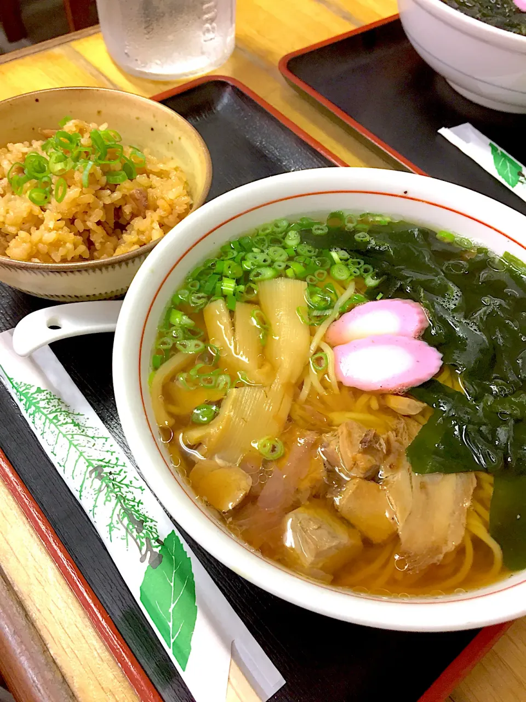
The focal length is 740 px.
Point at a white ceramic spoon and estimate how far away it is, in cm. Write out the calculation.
Pixel: (64, 323)
Edges: (12, 338), (119, 308)
Size in pixels = sqrt((119 - 12)^2 + (338 - 308)^2) = 111 px
Physical size ≈ 5.0 cm
Depth = focal length * physical size / size in pixels = 740 * 5.0 / 111 = 33.3 cm
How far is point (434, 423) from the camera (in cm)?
33.1
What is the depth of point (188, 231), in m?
0.333
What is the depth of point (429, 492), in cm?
31.4
